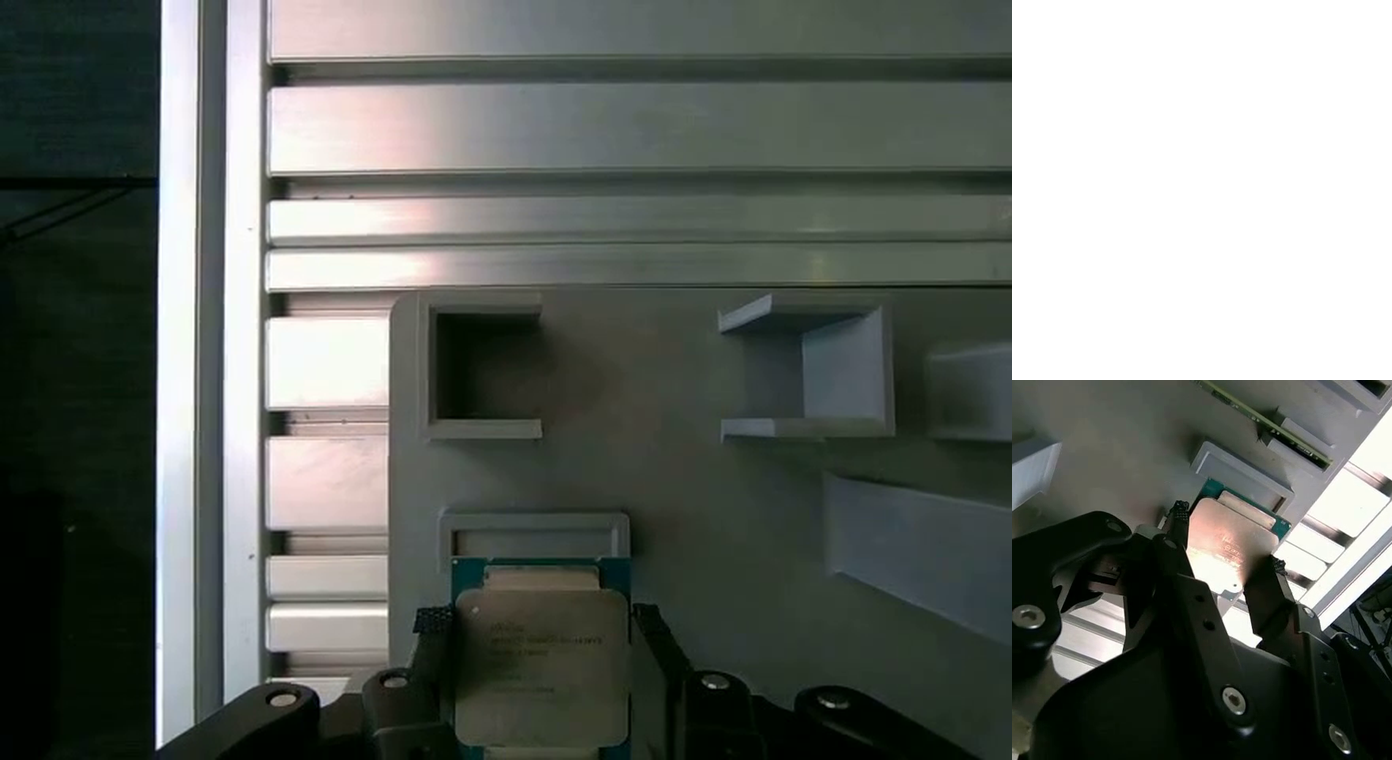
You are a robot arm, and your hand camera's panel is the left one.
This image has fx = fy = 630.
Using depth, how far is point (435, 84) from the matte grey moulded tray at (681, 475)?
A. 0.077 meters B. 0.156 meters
B. 0.156 meters
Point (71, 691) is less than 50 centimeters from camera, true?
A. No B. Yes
A. No
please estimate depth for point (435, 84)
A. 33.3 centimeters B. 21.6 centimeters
B. 21.6 centimeters
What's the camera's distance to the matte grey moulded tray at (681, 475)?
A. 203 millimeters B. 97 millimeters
A. 203 millimeters
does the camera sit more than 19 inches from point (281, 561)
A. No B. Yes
A. No
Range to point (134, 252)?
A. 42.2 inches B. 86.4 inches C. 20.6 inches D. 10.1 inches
A. 42.2 inches
